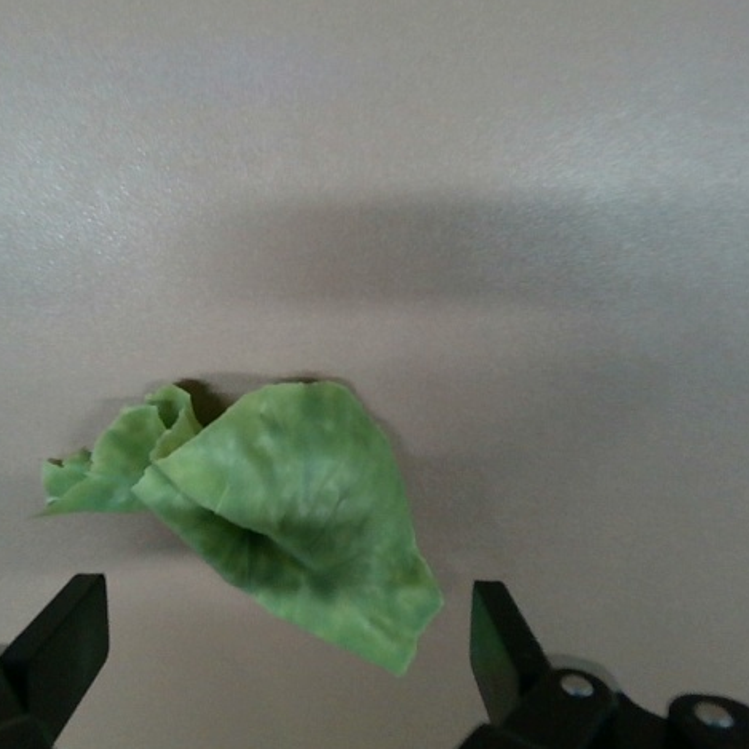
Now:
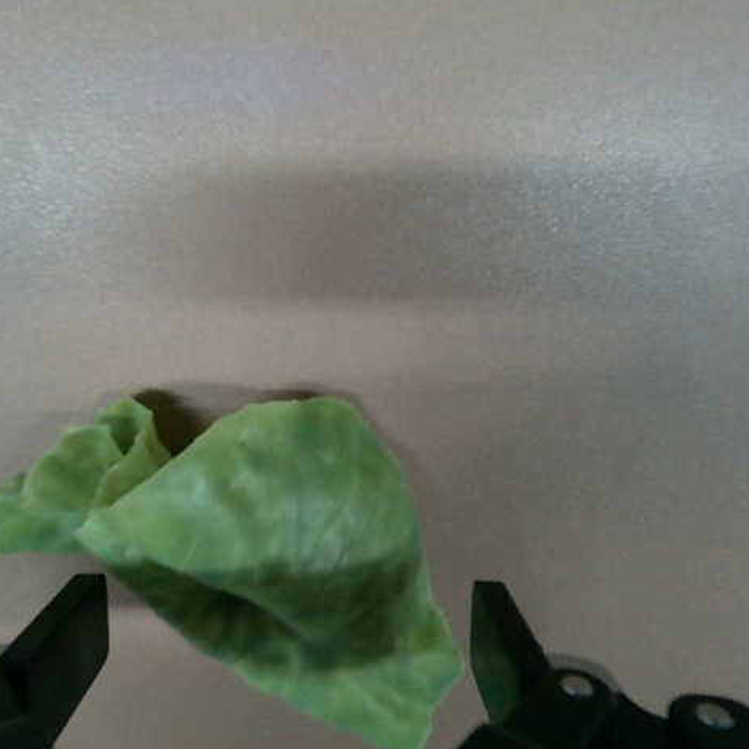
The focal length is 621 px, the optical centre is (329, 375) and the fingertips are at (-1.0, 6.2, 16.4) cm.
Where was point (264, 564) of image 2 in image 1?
[280, 506]
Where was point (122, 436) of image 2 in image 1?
[166, 415]
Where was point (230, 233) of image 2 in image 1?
[248, 255]
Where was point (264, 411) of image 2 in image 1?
[277, 390]
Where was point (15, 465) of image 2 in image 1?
[79, 441]
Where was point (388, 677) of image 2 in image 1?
[379, 604]
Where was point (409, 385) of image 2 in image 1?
[392, 372]
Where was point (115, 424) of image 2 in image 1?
[160, 405]
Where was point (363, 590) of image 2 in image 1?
[357, 531]
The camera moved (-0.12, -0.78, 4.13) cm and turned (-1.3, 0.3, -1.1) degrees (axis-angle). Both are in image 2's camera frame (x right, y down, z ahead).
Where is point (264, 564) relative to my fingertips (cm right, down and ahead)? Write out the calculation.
In image 1: (280, 506)
Lens distortion: small
Without the rotation = (280, 506) rotated by (1.3, -0.3, 1.1) degrees = (275, 490)
Shift in y = 490 - 564 = -74 px
Pixels from centre = 490 - 375 = 115 px
Depth = (focal length * move down - pixels from centre * move ahead) / shift = (621 * (-0.78) - 115 * 4.13) / (-74) = (-484.38 - 474.95) / (-74) = -959.33 / (-74) = 13.0 cm
Right of the camera = (x - centre x) * depth / focal length = (264 - 329) * 13.0 / 621 = -1.4 cm
Down from the camera = (y - centre y) * depth / focal length = (564 - 375) * 13.0 / 621 = 4.0 cm
Offset = (right, down, depth) - fingertips = (-1.4, 4.0, 13.0) - (-1.0, 6.2, 16.4) = (-0.4, -2.2, -3.4) cm
Is that point where the fingertips would close? no
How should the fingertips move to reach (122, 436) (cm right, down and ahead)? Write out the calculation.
In image 1: (166, 415)
Lens distortion: small
Without the rotation = (166, 415) rotated by (1.3, -0.3, 1.1) degrees = (162, 398)
Shift in x = 162 - 122 = 40 px
Pixels from centre = 162 - 329 = -167 px
Depth = (focal length * move right - pixels from centre * move ahead) / shift = (621 * (-0.12) - (-167) * 4.13) / 40 = (-74.52 - (-689.71)) / 40 = 615.19 / 40 = 15.4 cm
Right of the camera = (x - centre x) * depth / focal length = (122 - 329) * 15.4 / 621 = -5.1 cm
Down from the camera = (y - centre y) * depth / focal length = (436 - 375) * 15.4 / 621 = 1.5 cm
Offset = (right, down, depth) - fingertips = (-5.1, 1.5, 15.4) - (-1.0, 6.2, 16.4) = (-4.1, -4.7, -1.0) cm
Is that point where the fingertips would close? no
